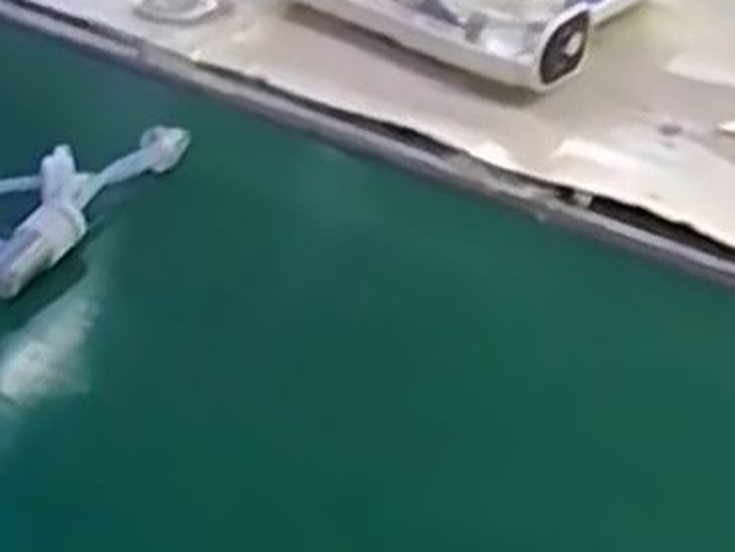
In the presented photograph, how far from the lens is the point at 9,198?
698mm

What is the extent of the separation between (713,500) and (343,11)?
37.6 cm

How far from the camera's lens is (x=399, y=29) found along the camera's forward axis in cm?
88.3

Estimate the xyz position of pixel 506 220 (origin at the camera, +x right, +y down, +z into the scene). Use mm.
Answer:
(73, -31, 757)

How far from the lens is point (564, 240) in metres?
0.753

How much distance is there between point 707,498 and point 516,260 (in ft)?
0.497

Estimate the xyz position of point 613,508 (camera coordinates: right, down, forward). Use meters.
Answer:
(0.123, 0.119, 0.748)

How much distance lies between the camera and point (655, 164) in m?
0.821

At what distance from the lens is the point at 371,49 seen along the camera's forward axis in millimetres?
920

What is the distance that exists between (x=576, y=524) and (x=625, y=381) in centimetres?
7.9

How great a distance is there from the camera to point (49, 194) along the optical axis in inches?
28.28

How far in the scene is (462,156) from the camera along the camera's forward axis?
79.8cm

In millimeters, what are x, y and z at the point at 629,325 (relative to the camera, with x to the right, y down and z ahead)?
(132, 24, 743)

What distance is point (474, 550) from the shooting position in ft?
2.454

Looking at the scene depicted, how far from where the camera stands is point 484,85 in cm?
88.9

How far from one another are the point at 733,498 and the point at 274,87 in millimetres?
349
